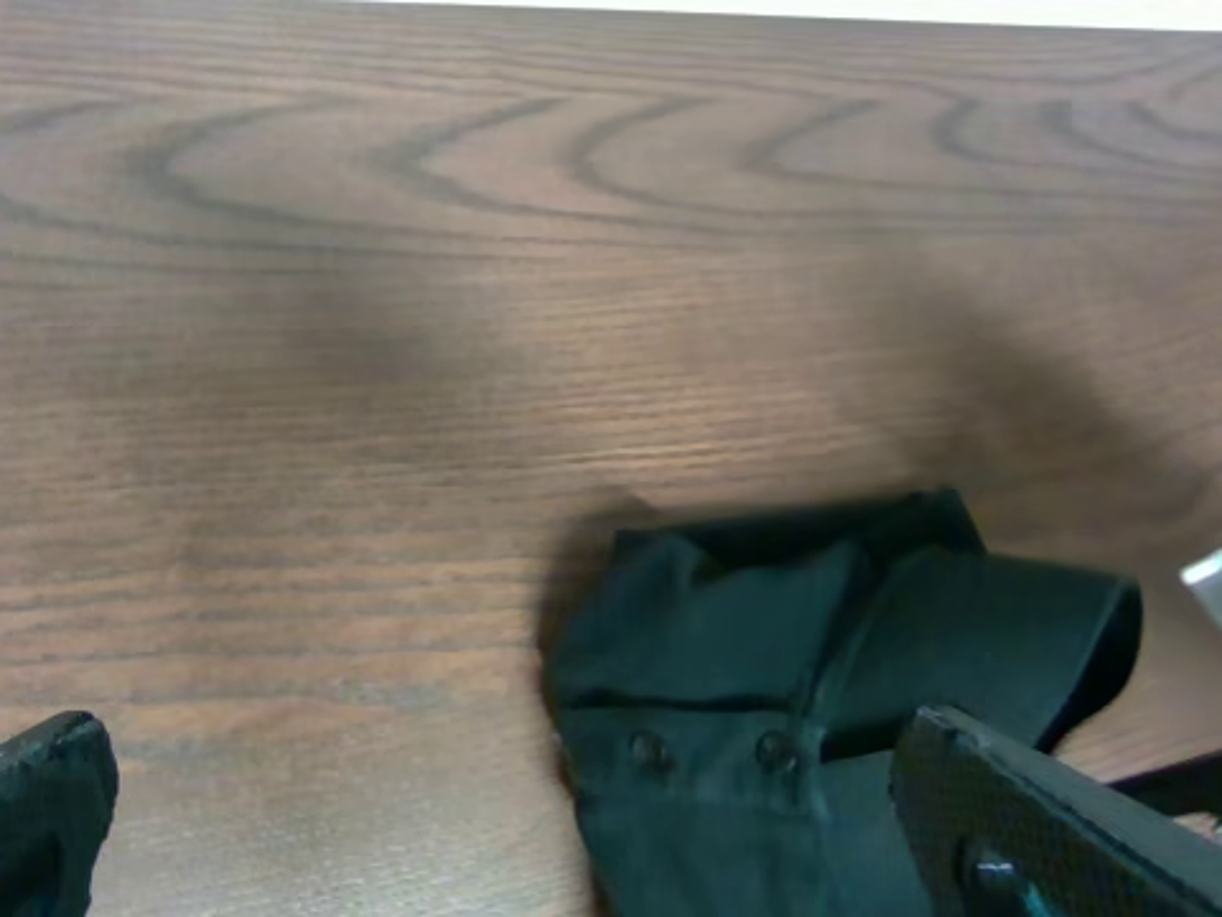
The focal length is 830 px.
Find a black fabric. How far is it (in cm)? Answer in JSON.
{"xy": [770, 632], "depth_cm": 31.8}
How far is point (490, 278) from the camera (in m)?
0.389
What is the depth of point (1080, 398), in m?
0.454
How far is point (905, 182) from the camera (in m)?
0.478
